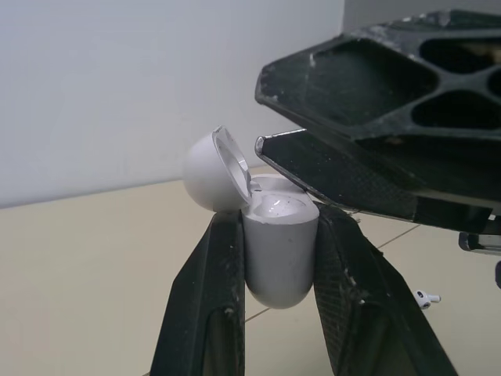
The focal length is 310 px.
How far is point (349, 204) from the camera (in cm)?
9.4
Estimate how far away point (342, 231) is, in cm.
7.4
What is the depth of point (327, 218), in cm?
7.9
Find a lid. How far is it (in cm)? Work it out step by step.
Position in the image: (216, 178)
Endpoints: (199, 141), (233, 209)
Apparent size = sqrt((233 - 199)^2 + (209 - 141)^2) = 76 px
True size: about 2.0 cm
Distance = focal length * true size / apparent size = 310 * 2.0 / 76 = 8.2 cm
